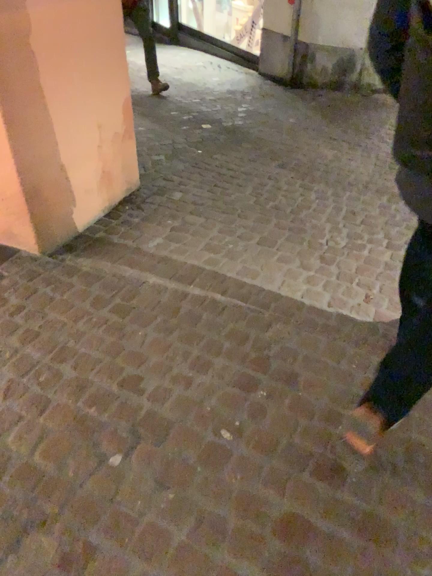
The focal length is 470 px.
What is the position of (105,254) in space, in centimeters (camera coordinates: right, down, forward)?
(-54, -14, 236)

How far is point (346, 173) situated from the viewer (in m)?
3.36

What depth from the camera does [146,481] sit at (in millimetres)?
1383

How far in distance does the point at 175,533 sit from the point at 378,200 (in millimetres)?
2427

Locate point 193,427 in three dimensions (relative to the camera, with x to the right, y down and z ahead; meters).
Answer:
(-0.07, 0.47, 1.54)

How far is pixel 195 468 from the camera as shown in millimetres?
1425

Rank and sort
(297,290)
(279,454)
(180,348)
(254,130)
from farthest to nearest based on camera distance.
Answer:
(254,130) > (297,290) > (180,348) > (279,454)

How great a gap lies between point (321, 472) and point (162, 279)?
114cm

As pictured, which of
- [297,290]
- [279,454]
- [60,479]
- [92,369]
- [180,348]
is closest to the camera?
[60,479]

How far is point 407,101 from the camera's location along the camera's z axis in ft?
3.21

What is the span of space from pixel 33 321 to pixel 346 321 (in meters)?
1.30

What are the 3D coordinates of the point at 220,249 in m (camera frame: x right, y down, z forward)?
(0.03, -0.17, 2.45)

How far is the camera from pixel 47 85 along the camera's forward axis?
2.03m

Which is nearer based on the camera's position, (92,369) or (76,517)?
(76,517)

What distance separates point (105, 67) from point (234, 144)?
59.4 inches

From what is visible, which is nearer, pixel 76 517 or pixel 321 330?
pixel 76 517

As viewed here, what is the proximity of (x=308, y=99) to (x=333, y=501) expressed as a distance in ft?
14.4

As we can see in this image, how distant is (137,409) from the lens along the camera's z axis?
159cm

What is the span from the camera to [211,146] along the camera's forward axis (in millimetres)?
3691

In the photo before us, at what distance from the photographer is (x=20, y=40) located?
72.7 inches

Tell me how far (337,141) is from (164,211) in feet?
6.11

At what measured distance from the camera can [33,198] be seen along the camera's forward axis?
2.14m
